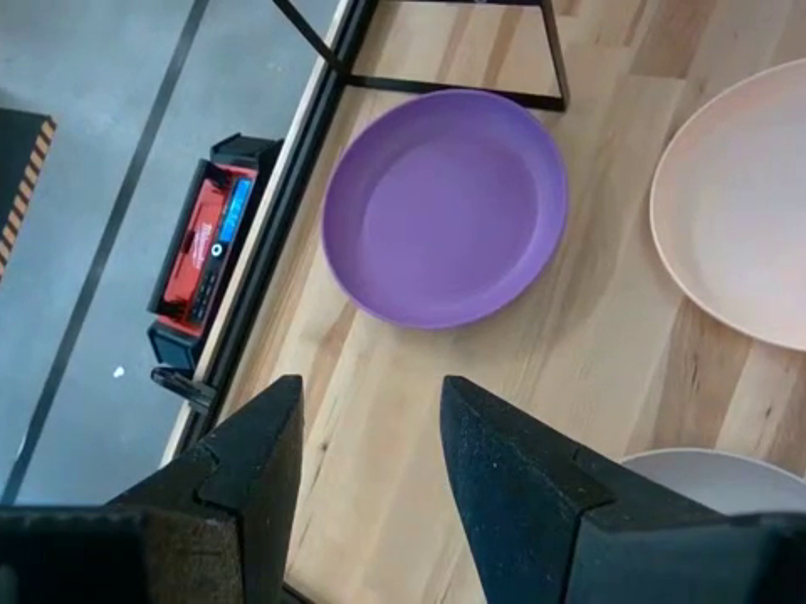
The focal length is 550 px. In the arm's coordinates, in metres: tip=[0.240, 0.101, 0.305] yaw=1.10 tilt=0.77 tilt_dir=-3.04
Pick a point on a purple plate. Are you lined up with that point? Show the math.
Purple plate: pixel (447, 195)
Where the gripper would land if lowered straight down: (558, 440)
Gap right in the image ≈ -0.063 m
Gap up in the image ≈ 0.198 m
Image right, in the arm's axes = (cos(yaw), sin(yaw)) = (cos(1.10), sin(1.10)) = (0.454, 0.891)
Image up, in the arm's axes = (-sin(yaw), cos(yaw)) = (-0.891, 0.454)
Move = gap right · image right + gap up · image up = -0.063 · (0.454, 0.891) + 0.198 · (-0.891, 0.454) = (-0.205, 0.034) m
Goal = tip + move = (0.240, 0.101) + (-0.205, 0.034) = (0.035, 0.135) m
Distance to move = √((-0.205)² + 0.034²) = 0.208 m
Lined up (within 0.02 m)? 0.208 ≥ 0.02, so no
